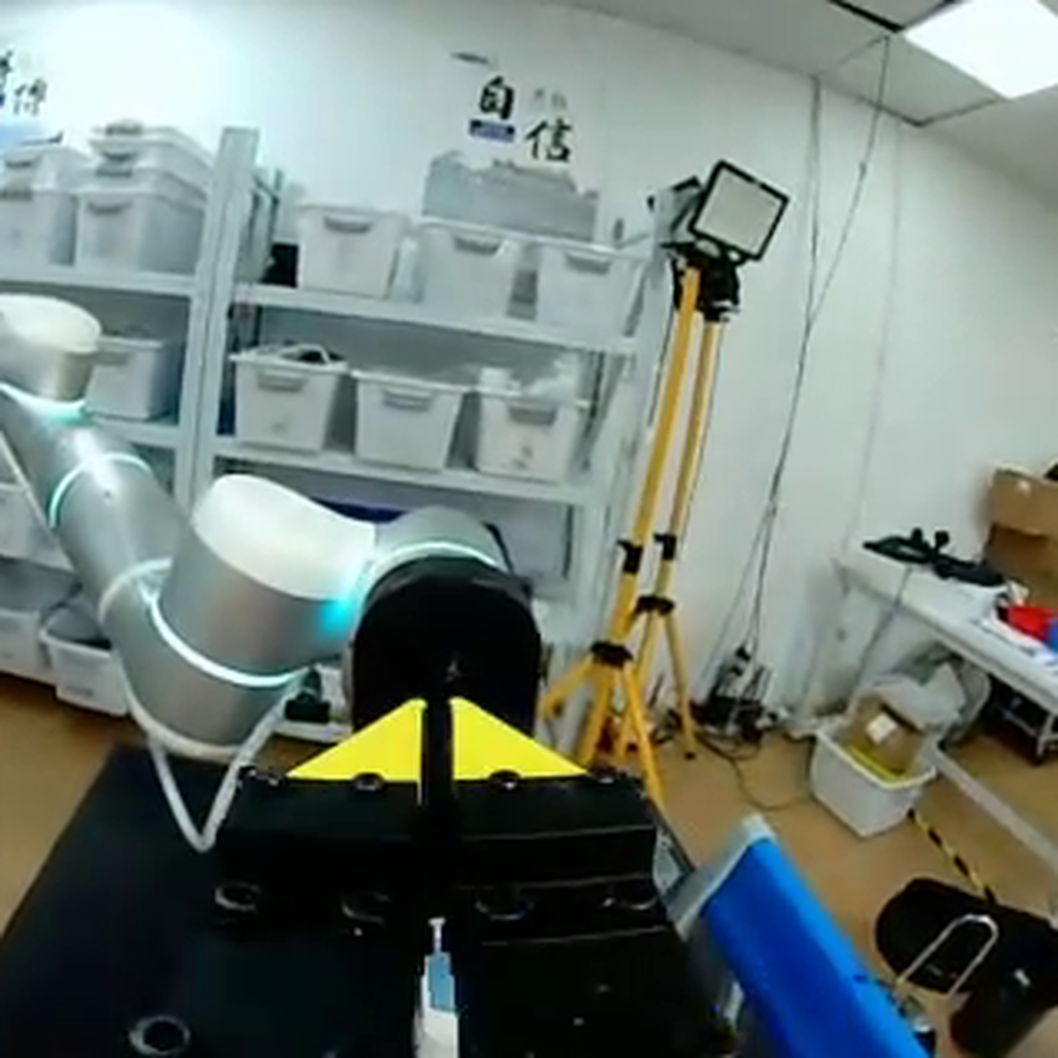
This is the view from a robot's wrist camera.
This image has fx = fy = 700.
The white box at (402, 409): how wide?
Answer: 25.2cm
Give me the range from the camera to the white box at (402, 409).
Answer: 175.2cm
